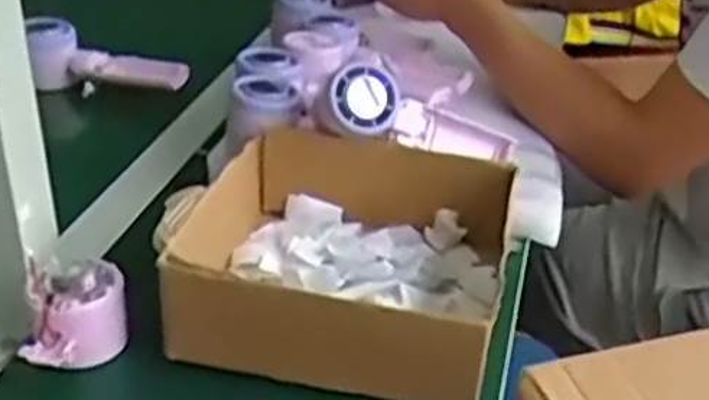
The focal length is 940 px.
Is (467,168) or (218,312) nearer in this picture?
(218,312)

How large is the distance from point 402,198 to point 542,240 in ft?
0.378

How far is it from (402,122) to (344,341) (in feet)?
0.732

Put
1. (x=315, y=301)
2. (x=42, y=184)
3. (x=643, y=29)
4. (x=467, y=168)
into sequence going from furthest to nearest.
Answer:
(x=643, y=29)
(x=467, y=168)
(x=42, y=184)
(x=315, y=301)

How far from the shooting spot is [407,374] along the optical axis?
0.542 m

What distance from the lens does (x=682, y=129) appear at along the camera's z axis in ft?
2.593

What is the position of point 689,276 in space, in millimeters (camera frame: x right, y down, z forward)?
(338, 77, 925)

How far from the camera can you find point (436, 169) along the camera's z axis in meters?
0.707

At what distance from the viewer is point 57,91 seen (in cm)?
90.9

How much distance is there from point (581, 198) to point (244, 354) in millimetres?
613

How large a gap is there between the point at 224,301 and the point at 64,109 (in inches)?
17.68

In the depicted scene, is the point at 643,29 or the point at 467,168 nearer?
the point at 467,168

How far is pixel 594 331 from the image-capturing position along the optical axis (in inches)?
39.03

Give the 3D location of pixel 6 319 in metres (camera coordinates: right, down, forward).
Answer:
(-0.217, 0.075, 0.600)

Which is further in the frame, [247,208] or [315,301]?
[247,208]

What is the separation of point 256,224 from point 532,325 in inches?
17.71

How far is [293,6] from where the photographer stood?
0.875m

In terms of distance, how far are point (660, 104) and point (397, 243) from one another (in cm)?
26.5

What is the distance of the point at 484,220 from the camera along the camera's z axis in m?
0.708

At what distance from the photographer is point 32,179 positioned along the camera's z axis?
1.908 feet

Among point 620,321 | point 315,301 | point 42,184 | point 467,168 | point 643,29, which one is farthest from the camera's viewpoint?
point 643,29

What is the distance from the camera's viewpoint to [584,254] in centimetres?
98.2

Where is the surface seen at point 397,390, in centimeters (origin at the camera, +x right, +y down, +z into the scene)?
(2.6, 11.2, 54.9)
